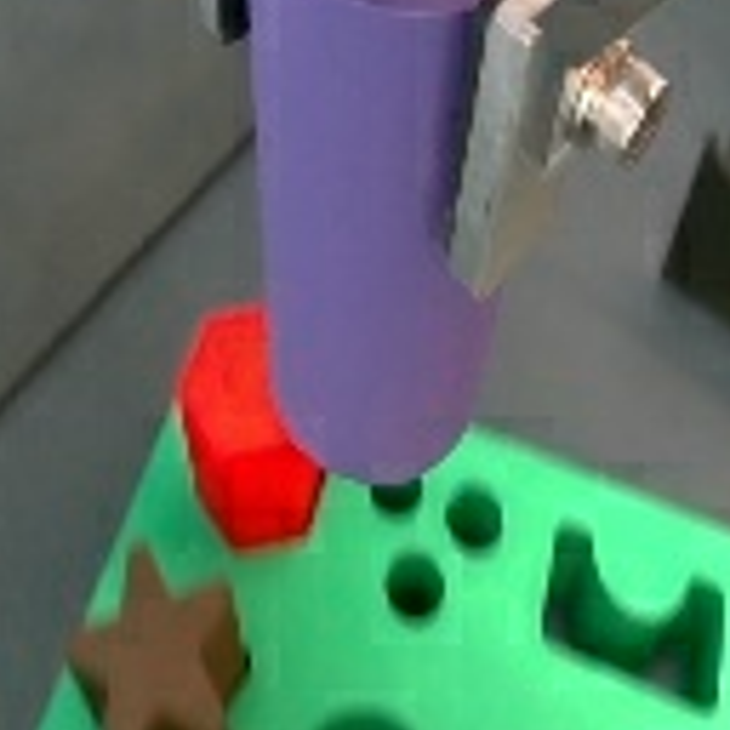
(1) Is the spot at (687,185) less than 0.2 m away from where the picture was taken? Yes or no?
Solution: No
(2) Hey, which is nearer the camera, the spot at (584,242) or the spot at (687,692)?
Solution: spot at (687,692)
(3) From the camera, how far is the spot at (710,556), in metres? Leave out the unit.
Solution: 0.344
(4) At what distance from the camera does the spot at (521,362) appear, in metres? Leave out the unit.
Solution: 0.439
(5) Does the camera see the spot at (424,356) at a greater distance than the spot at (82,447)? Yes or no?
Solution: No
